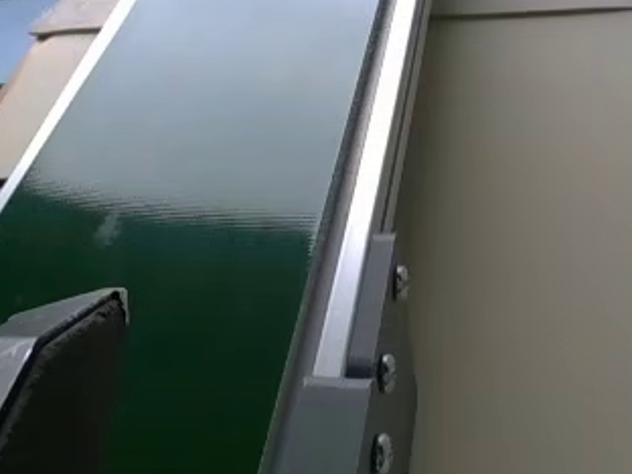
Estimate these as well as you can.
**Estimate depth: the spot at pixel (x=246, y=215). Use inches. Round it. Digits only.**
7

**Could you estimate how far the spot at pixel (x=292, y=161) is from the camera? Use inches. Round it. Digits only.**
7

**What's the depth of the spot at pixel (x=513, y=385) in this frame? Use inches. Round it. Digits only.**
8

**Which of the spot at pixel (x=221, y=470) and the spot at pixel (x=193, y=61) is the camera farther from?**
spot at pixel (x=193, y=61)

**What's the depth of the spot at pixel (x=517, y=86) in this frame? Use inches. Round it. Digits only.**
11

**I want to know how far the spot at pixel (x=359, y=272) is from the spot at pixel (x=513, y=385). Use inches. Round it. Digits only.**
3

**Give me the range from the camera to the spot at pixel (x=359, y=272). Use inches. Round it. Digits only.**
6

